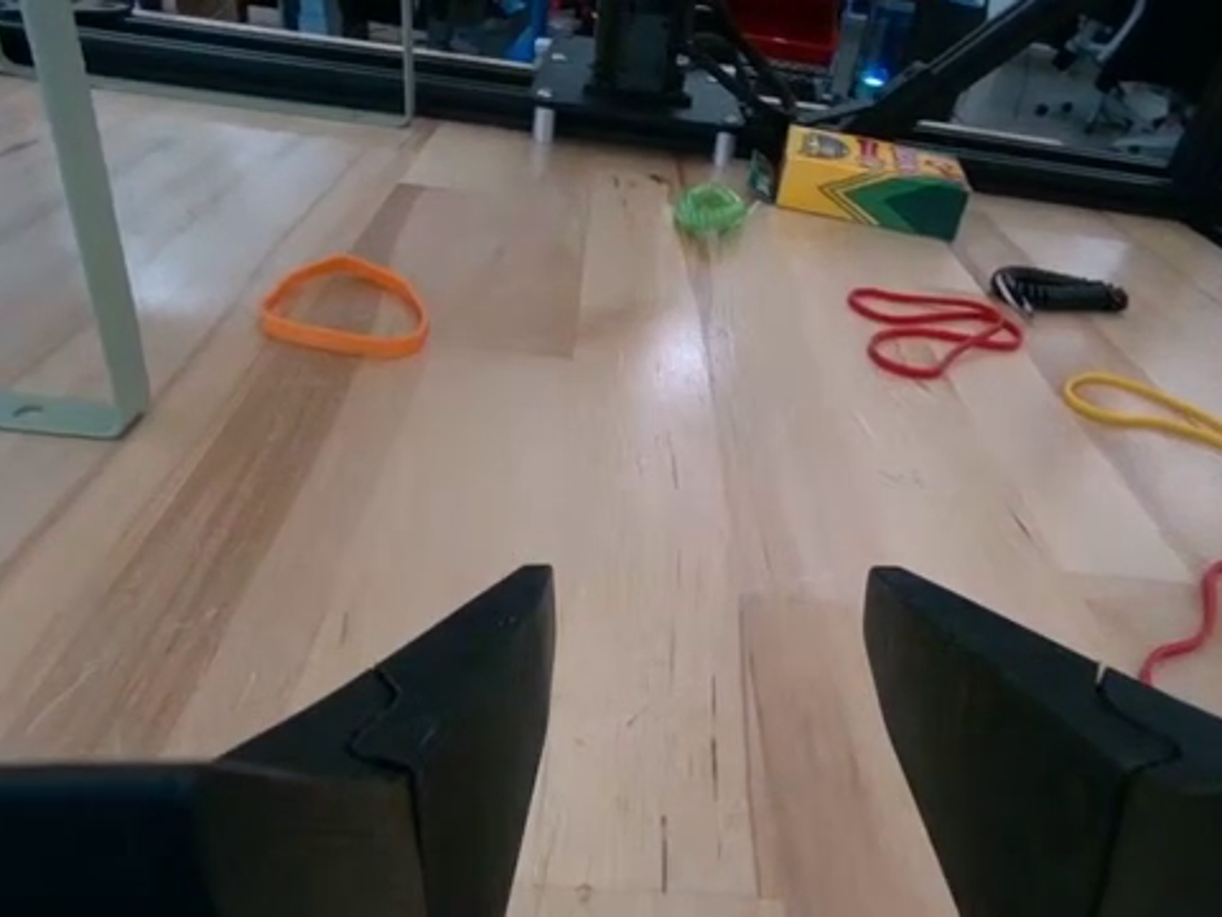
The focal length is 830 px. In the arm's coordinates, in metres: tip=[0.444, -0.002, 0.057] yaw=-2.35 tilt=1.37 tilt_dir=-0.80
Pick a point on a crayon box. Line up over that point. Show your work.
Crayon box: at (869, 184)
Spot straight below the gripper: (669, 874)
Gap right in the image ≈ 0.108 m
Gap up in the image ≈ 0.356 m
Image right, in the arm's axes = (cos(yaw), sin(yaw)) = (cos(-2.35), sin(-2.35)) = (-0.703, -0.711)
Image up, in the arm's axes = (-sin(yaw), cos(yaw)) = (0.711, -0.703)
Move = gap right × image right + gap up × image up = 0.108 × (-0.703, -0.711) + 0.356 × (0.711, -0.703) = (0.177, -0.327) m
Target = tip + move = (0.444, -0.002) + (0.177, -0.327) = (0.621, -0.329) m
Length of the move = √(0.177² + (-0.327)²) = 0.372 m
Lined up before the move (within 0.02 m)? 0.372 ≥ 0.02, so no
